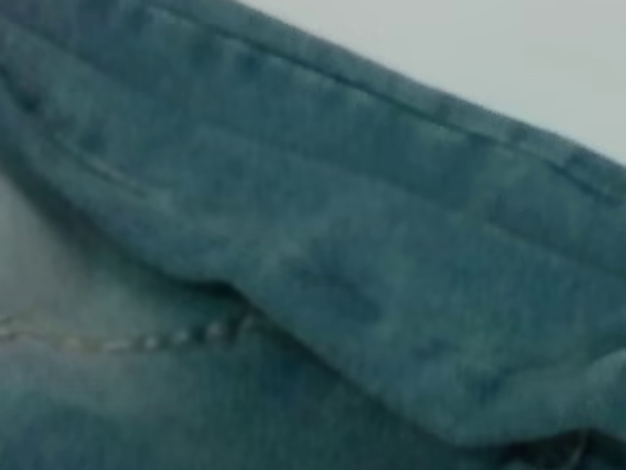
which one is more distant pixel (197,127) or pixel (560,462)
Answer:
pixel (197,127)
Point to the denim, then give the depth in millimeters.
Answer:
(306,355), 304 millimeters
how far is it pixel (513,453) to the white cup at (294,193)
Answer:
not in frame
